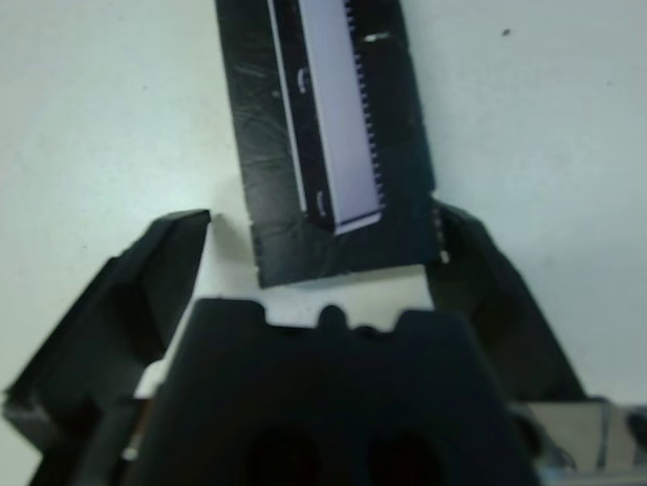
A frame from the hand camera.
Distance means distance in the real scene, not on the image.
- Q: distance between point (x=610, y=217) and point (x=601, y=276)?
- approx 0.020 metres
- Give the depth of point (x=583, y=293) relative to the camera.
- Its depth is about 0.105 metres.
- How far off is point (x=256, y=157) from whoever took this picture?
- 0.087 metres from the camera.
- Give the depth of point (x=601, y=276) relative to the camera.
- The camera is 0.104 metres from point (x=601, y=276).
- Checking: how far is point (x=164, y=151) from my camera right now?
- Around 0.103 metres.
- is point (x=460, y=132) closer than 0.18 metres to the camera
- yes
